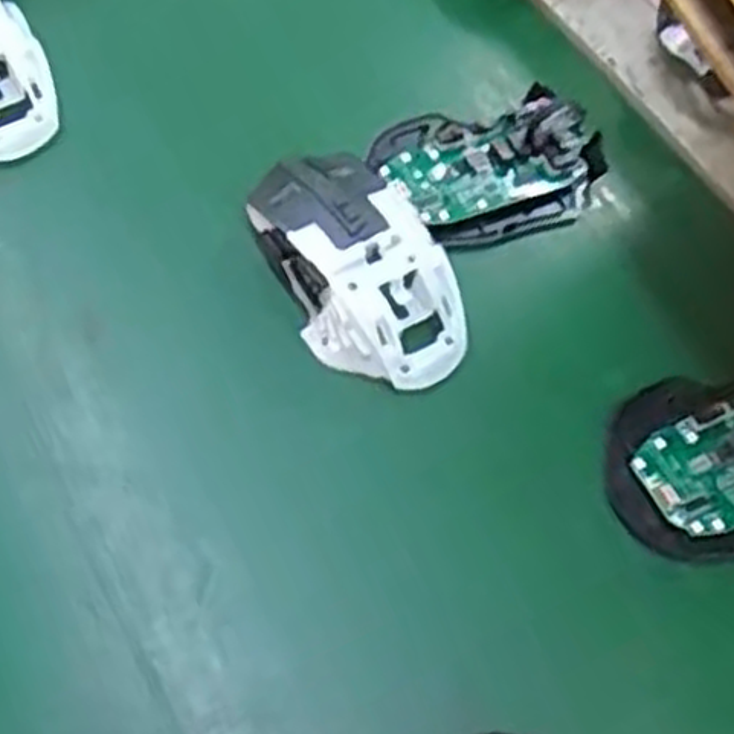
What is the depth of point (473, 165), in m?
0.487
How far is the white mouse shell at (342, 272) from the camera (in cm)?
45.7
